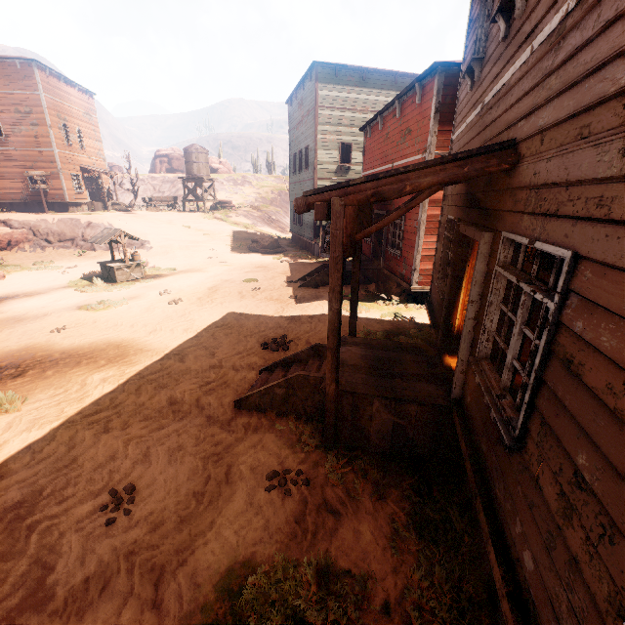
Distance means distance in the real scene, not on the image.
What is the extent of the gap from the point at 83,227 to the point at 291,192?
52.3ft

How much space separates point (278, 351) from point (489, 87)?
6456 mm

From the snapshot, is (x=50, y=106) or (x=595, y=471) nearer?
(x=595, y=471)

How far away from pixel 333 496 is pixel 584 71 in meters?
4.74

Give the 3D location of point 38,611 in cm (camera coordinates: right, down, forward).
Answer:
(-258, 282, 294)

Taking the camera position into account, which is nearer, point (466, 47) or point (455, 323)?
point (455, 323)

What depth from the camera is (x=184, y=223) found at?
29219mm

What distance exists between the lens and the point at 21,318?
9898mm

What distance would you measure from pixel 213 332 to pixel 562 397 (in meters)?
8.41

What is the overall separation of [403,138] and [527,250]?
31.7ft

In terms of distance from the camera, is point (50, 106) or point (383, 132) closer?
point (383, 132)

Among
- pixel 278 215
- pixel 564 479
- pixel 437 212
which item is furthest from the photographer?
pixel 278 215

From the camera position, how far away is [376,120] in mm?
13891

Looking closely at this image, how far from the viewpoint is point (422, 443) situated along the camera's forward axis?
4566 millimetres

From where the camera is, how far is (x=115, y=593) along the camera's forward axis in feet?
10.1

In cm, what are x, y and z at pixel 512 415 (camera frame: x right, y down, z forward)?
(170, 87, 265)

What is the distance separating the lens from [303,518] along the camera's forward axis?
3834 millimetres

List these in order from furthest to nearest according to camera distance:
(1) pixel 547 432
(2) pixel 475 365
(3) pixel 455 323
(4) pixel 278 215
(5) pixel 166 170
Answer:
1. (5) pixel 166 170
2. (4) pixel 278 215
3. (3) pixel 455 323
4. (2) pixel 475 365
5. (1) pixel 547 432

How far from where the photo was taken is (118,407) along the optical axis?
578cm

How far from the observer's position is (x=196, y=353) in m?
7.85

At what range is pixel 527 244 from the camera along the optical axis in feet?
8.79

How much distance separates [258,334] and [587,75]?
8.04 metres

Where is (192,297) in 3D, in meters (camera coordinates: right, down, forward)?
(-4.65, -0.59, 12.14)
